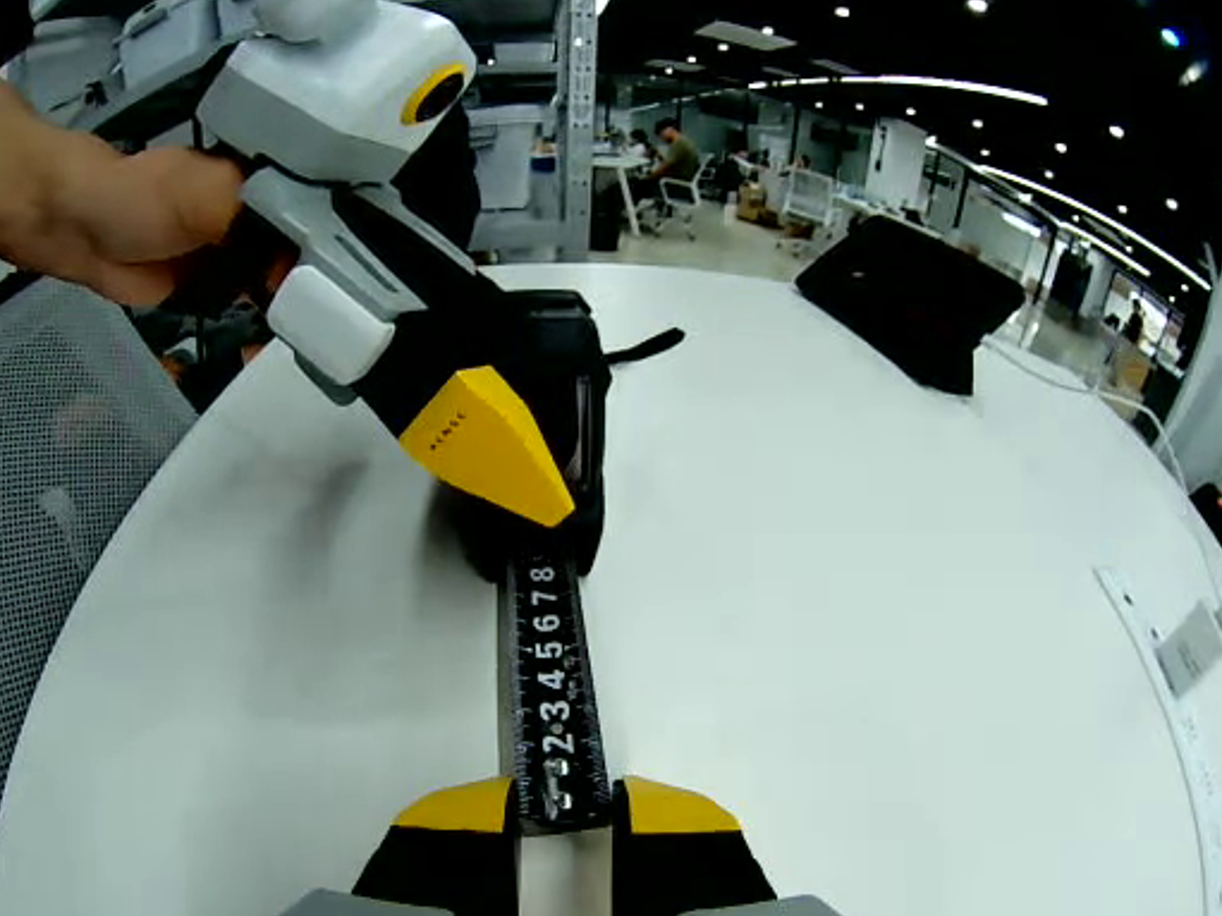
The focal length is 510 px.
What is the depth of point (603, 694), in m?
0.15
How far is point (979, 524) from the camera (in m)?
0.22
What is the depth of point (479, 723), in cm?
14.3
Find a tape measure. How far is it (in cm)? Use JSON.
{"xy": [558, 771], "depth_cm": 11.2}
